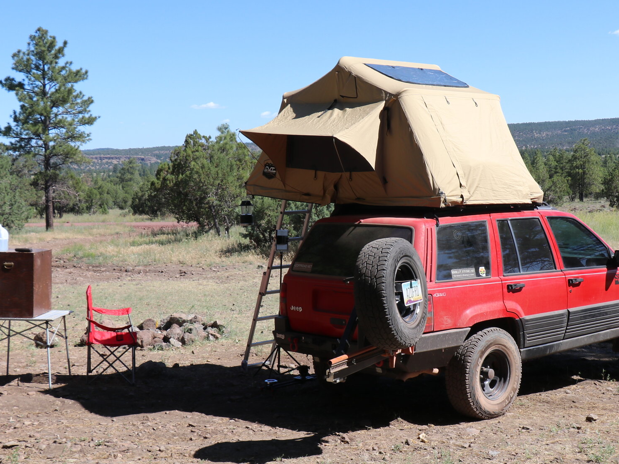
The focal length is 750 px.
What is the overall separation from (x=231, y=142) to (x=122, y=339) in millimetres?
29830

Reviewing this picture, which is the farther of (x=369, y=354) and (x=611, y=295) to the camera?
(x=611, y=295)

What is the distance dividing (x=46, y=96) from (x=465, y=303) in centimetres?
4544

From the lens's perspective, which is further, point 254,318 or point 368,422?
point 254,318

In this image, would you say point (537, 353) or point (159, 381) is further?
point (159, 381)

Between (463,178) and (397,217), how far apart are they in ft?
2.41

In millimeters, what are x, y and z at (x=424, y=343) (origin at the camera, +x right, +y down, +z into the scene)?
(955, 928, 6127)

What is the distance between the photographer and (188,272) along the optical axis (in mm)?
21655

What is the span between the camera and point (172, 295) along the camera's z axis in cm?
1653

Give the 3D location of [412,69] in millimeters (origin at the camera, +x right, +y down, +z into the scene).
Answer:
(1076, -1695, 7828)

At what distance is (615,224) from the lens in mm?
30144

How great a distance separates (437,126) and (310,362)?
3796 millimetres

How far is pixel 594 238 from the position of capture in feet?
25.7

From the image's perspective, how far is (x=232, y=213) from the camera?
3351 centimetres

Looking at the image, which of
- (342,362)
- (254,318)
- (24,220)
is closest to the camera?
(342,362)

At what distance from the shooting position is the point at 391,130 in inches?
273

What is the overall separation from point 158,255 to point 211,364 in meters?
17.8

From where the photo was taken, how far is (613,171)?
5892 centimetres

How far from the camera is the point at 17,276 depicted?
8.01 metres

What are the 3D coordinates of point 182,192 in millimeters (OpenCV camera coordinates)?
(-5775, -1769, 34777)

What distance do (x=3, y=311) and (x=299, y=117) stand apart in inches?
146

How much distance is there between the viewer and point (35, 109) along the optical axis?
4684cm

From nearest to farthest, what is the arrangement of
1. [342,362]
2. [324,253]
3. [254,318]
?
[342,362]
[324,253]
[254,318]
